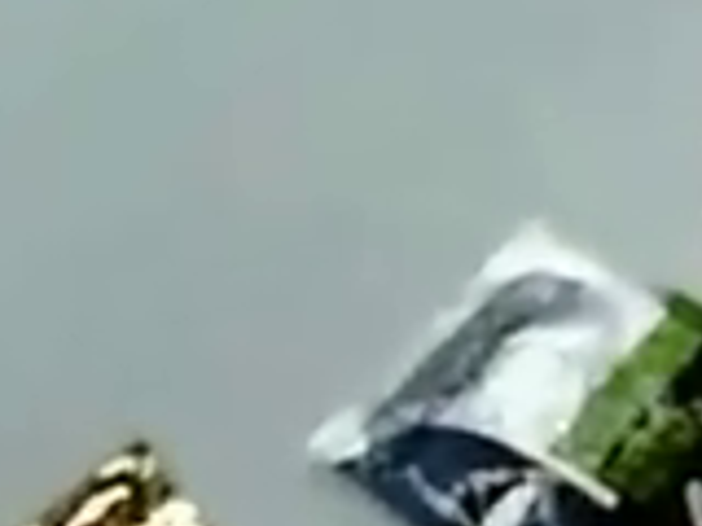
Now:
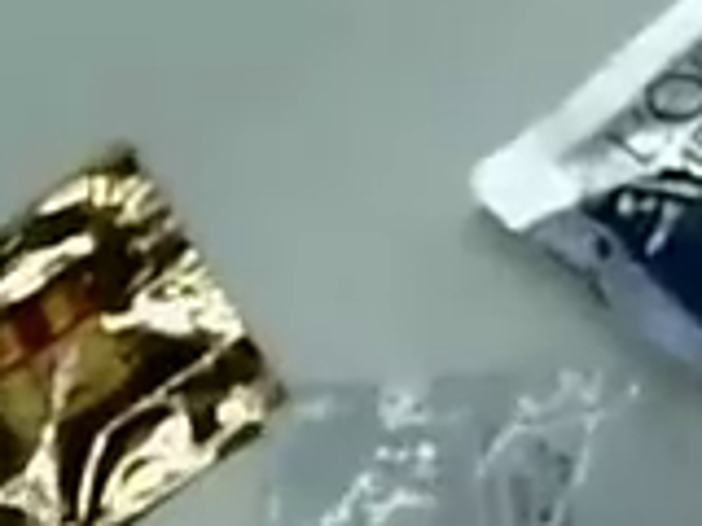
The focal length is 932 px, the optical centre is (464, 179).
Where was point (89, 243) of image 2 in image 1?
[125, 490]
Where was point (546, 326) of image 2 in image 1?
[351, 513]
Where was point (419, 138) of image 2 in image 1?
[288, 421]
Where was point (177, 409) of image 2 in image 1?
out of view
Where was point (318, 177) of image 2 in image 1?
[238, 447]
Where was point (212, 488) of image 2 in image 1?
out of view
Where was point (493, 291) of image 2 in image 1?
[325, 498]
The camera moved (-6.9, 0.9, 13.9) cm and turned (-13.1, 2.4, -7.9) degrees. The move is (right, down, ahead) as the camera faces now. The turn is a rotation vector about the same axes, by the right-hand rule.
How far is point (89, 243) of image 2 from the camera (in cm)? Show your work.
In image 1: (125, 490)
Lens distortion: too large to triangulate
Depth by eye ≈ 15.7 cm
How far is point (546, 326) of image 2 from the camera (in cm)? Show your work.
In image 1: (351, 513)
Lens distortion: too large to triangulate
Depth by eye ≈ 14.5 cm
